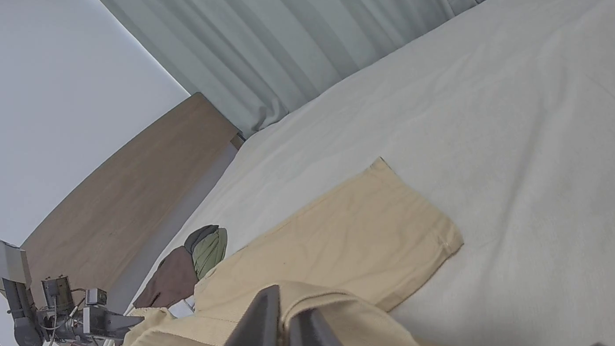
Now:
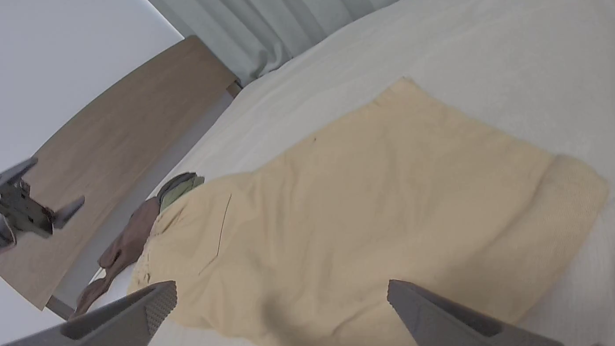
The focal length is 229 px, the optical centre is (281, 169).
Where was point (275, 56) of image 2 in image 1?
[273, 111]
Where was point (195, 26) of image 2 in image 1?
[199, 84]
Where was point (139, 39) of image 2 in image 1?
[150, 97]
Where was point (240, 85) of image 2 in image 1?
[242, 138]
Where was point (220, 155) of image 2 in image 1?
[237, 209]
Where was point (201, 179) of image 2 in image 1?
[224, 232]
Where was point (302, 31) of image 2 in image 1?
[296, 88]
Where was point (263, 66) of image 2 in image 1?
[263, 120]
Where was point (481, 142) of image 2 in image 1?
[417, 211]
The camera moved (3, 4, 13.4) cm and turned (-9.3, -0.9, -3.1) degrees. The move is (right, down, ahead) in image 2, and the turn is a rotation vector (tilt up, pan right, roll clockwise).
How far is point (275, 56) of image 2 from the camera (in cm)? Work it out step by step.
In image 1: (273, 111)
Lens distortion: too large to triangulate
Estimated depth ≈ 117.8 cm
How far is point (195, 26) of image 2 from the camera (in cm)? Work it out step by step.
In image 1: (199, 84)
Lens distortion: too large to triangulate
Estimated depth ≈ 112.6 cm
